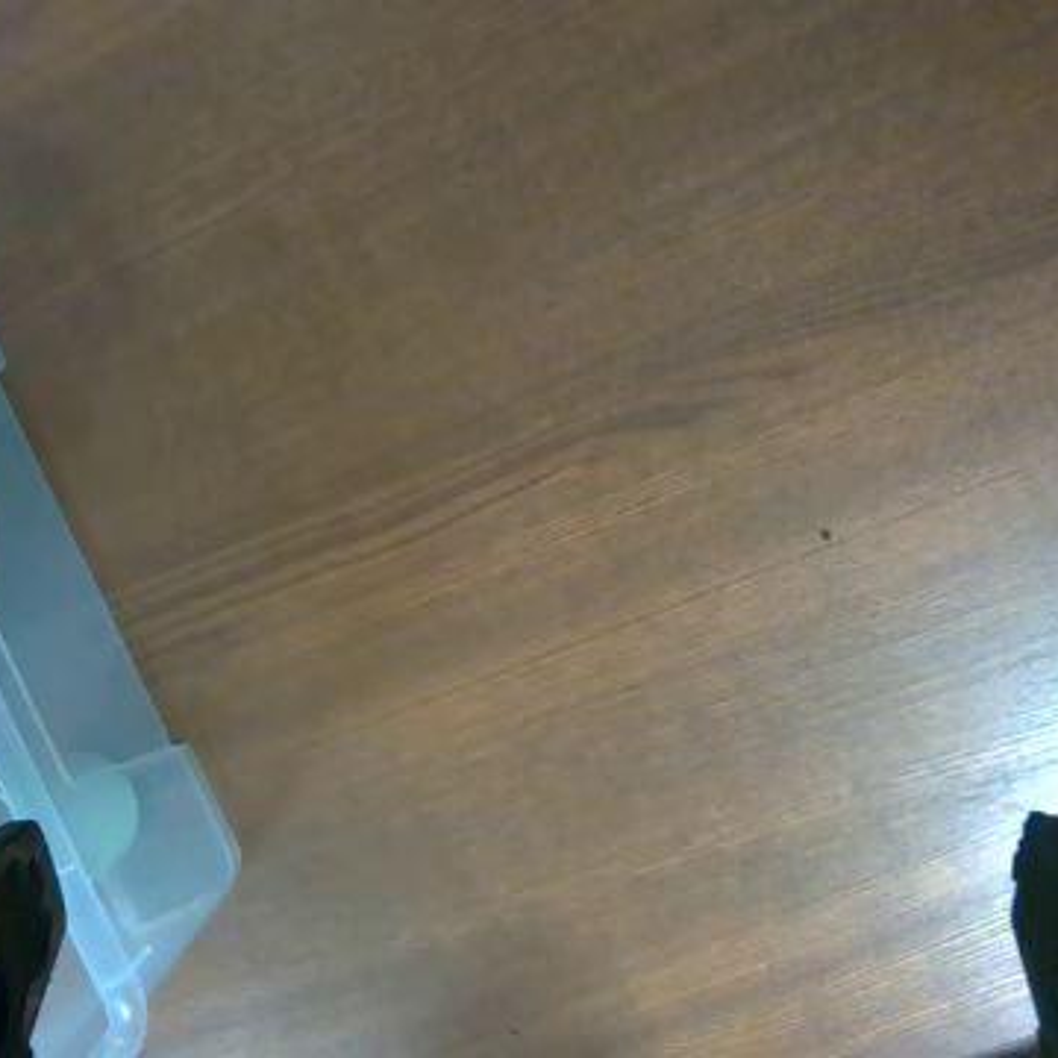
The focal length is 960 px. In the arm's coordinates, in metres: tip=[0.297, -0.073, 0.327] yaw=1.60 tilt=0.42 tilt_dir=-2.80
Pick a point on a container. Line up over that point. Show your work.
Container: at (63, 762)
Spot straight below the gripper: (619, 585)
Gap right in the image ~ -0.213 m
Gap up in the image ~ -0.067 m
Image right, in the arm's axes = (cos(yaw), sin(yaw)) = (cos(1.60), sin(1.60)) = (-0.029, 1.000)
Image up, in the arm's axes = (-sin(yaw), cos(yaw)) = (-1.000, -0.029)
Move = gap right * image right + gap up * image up = -0.213 * (-0.029, 1.000) + (-0.067) * (-1.000, -0.029) = (0.073, -0.211) m
Target = tip + move = (0.297, -0.073) + (0.073, -0.211) = (0.370, -0.284) m
Distance to move = sqrt(0.073**2 + (-0.211)**2) = 0.223 m
Lined up before moving (within 0.02 m)? 0.223 >= 0.02, so no
